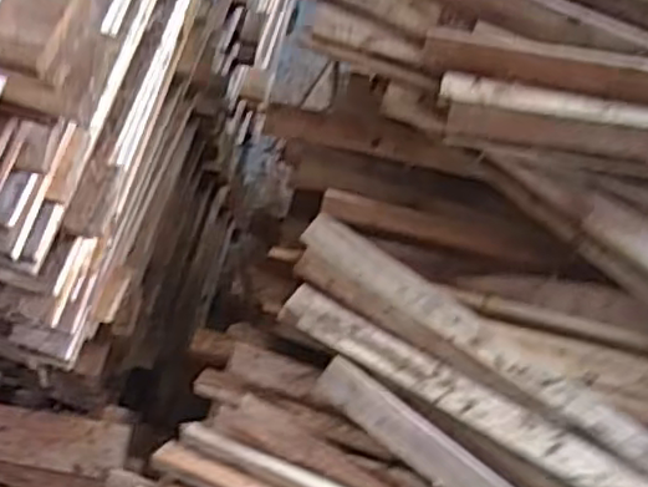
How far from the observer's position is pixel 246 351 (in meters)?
0.959

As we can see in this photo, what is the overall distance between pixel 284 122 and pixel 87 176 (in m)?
0.339

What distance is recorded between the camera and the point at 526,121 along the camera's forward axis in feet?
2.892

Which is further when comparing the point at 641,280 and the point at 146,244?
the point at 146,244

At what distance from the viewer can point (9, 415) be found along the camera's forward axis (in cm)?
102.6

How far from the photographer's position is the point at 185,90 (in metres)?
1.042

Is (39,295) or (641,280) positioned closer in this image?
(39,295)

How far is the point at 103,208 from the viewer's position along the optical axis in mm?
724

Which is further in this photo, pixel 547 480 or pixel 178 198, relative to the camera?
pixel 178 198

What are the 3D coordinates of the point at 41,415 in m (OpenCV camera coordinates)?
(-0.378, 0.230, 1.032)

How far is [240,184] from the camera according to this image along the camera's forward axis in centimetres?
144.7

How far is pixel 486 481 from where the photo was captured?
0.831 metres

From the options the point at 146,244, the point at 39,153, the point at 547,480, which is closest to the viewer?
the point at 39,153

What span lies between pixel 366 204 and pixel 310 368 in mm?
212

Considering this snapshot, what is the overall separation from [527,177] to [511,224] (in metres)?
0.061

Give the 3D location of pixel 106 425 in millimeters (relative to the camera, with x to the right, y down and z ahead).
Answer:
(-289, 241, 1029)

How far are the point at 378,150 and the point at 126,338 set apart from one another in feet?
1.327

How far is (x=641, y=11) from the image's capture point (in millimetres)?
930

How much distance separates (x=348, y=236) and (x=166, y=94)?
28.9 centimetres

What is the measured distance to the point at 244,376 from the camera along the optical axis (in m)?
0.951

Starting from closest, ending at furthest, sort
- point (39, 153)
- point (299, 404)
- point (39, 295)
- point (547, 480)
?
1. point (39, 153)
2. point (39, 295)
3. point (547, 480)
4. point (299, 404)

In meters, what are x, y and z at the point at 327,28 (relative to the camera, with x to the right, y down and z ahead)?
(0.003, -0.255, 0.963)

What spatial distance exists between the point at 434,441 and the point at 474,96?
379mm
